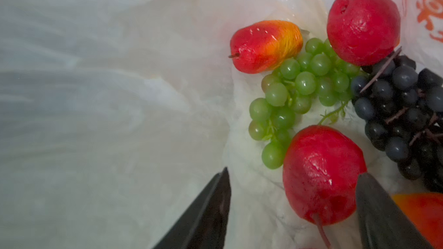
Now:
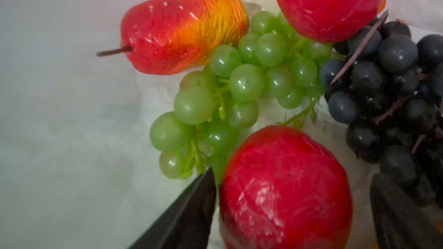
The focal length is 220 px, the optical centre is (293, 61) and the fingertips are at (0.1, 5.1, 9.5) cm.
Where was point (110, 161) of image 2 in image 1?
[218, 123]
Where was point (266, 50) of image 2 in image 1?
[318, 65]
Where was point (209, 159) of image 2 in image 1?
[278, 131]
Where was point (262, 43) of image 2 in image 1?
[316, 60]
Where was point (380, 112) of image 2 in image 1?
[389, 115]
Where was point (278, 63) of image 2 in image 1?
[324, 74]
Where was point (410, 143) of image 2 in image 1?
[408, 138]
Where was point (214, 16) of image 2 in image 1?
[284, 38]
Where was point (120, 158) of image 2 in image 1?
[223, 122]
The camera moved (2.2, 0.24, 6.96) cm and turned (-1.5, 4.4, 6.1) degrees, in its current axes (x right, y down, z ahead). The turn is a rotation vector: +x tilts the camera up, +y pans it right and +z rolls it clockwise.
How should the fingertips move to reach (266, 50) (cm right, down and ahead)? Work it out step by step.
Match in image 1: (318, 65)
Lens distortion: small
Without the rotation = (318, 65) rotated by (1.5, -4.4, -6.1) degrees = (301, 57)
Shift in x = 301 - 266 = 35 px
Pixels from centre = 301 - 293 = 8 px
Depth = (focal length * move right - pixels from centre * move ahead) / shift = (220 * 2.2 - 8 * 6.96) / 35 = (484 - 55.68) / 35 = 428.32 / 35 = 12.2 cm
Right of the camera = (x - centre x) * depth / focal length = (266 - 293) * 12.2 / 220 = -1.5 cm
Down from the camera = (y - centre y) * depth / focal length = (50 - 61) * 12.2 / 220 = -0.6 cm
Offset = (right, down, depth) - fingertips = (-1.5, -0.6, 12.2) - (0.1, 5.1, 9.5) = (-1.6, -5.7, 2.7) cm
If I closed now, would that point be between the fingertips? no
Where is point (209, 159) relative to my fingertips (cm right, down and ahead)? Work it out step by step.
Match in image 1: (278, 131)
Lens distortion: small
Without the rotation = (278, 131) rotated by (1.5, -4.4, -6.1) degrees = (268, 127)
Shift in x = 268 - 209 = 59 px
Pixels from centre = 268 - 293 = -25 px
Depth = (focal length * move right - pixels from centre * move ahead) / shift = (220 * 2.2 - (-25) * 6.96) / 59 = (484 - (-174)) / 59 = 658 / 59 = 11.2 cm
Right of the camera: about -4.3 cm
Down from the camera: about 4.7 cm
Offset = (right, down, depth) - fingertips = (-4.3, 4.7, 11.2) - (0.1, 5.1, 9.5) = (-4.4, -0.4, 1.7) cm
If I closed now, would that point be between the fingertips? no
